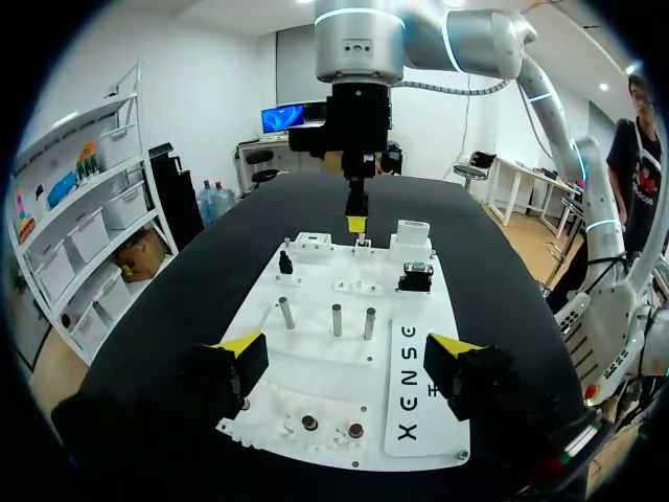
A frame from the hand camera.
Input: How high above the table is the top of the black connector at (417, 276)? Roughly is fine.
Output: about 49 mm
